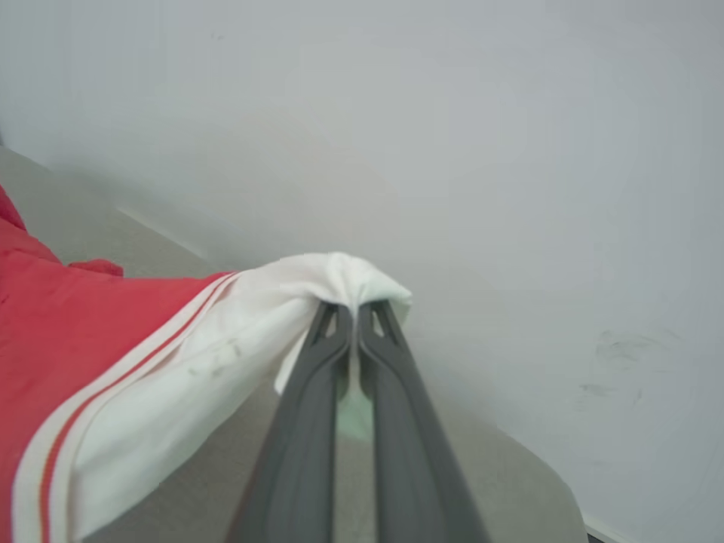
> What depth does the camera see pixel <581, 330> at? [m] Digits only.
0.537
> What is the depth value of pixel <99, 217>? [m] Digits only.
0.524
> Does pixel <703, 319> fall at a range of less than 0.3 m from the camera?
no
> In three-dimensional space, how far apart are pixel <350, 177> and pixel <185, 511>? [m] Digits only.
0.448
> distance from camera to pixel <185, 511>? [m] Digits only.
0.295
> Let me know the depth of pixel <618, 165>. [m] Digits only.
0.422
